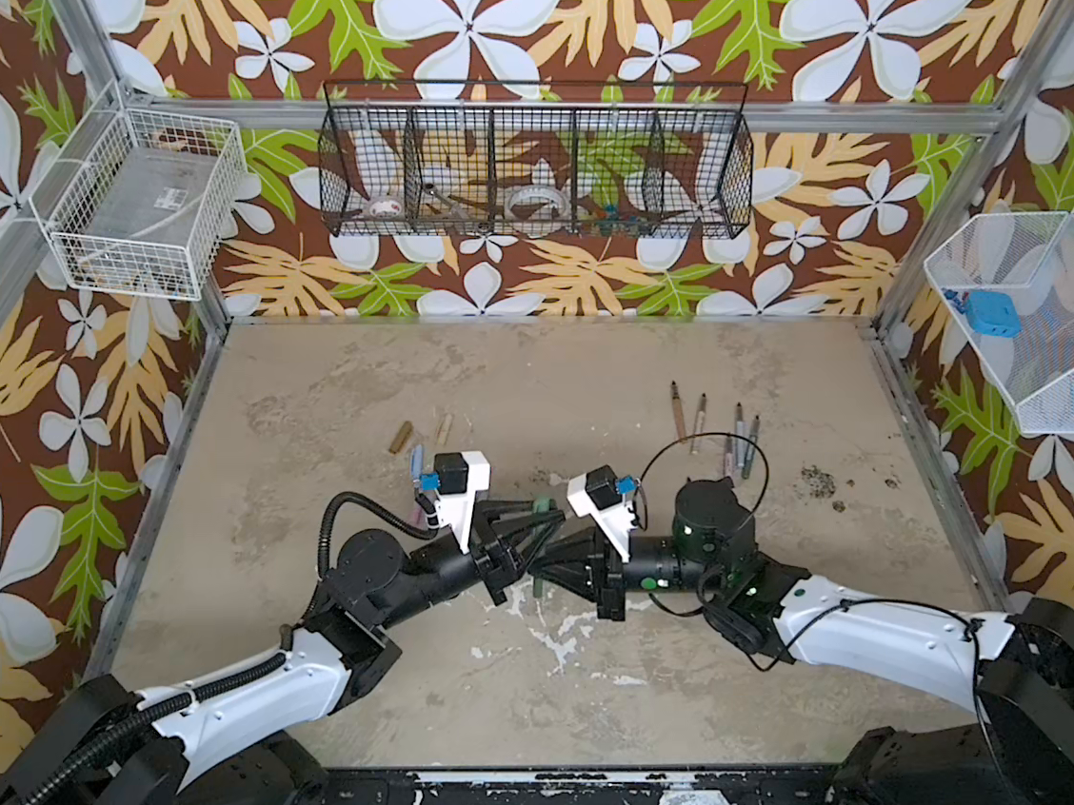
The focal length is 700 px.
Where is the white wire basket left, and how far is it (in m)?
(147, 201), 0.873 m
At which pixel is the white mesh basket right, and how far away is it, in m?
(1067, 317), 0.848 m
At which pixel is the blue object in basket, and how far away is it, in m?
(989, 312), 0.871 m
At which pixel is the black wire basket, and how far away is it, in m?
(536, 160), 1.001 m
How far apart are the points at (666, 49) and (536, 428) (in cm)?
55.8
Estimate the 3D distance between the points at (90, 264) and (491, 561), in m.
0.56
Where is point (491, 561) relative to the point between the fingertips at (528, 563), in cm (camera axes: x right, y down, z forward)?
-3.6, -2.5, -9.2
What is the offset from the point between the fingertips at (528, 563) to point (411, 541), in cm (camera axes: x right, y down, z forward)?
-11.7, -3.3, -4.6
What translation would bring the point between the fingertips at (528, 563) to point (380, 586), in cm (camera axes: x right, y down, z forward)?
-12.7, -1.9, -15.2
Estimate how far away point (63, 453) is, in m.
0.85
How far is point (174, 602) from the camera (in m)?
0.91
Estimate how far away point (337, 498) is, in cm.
62.7
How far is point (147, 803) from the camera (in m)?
0.42
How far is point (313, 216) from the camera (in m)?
1.08
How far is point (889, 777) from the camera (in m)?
0.62
